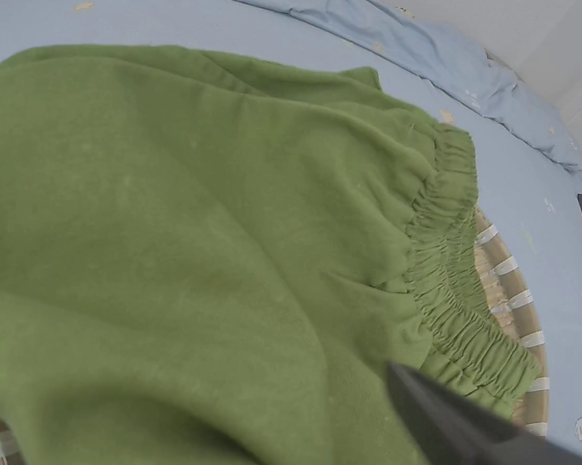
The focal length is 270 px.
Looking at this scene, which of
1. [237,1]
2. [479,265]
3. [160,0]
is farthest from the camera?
[237,1]

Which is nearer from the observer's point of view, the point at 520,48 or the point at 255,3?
the point at 255,3

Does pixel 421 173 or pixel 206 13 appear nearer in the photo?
pixel 421 173

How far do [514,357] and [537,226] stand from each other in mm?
386

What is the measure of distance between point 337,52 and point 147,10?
0.981 feet

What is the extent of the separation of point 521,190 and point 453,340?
432 millimetres

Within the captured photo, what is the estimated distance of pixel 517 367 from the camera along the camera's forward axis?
0.111m

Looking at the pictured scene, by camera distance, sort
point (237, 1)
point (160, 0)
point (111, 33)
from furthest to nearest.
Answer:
point (237, 1), point (160, 0), point (111, 33)

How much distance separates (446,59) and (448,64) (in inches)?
0.47

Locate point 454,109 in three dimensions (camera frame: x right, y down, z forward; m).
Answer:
(0.311, -0.235, 0.438)

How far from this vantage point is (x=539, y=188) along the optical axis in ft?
1.432

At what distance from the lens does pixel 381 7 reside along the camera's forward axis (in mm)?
434

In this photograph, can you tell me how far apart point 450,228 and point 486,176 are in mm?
301

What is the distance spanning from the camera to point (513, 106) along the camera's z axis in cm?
51.2

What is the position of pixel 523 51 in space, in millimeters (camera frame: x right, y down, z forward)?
(1401, -1099, 1112)

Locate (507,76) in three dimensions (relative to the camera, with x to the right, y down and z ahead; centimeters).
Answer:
(60.1, -43.6, 56.0)

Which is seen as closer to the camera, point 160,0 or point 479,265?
point 479,265

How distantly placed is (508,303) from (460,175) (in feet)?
0.313

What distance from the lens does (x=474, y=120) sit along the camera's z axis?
45.3 centimetres

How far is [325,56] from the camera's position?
359mm

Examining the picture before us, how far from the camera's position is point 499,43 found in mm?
1114

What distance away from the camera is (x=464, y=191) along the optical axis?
0.427 feet

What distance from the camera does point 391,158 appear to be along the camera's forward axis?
0.131 meters
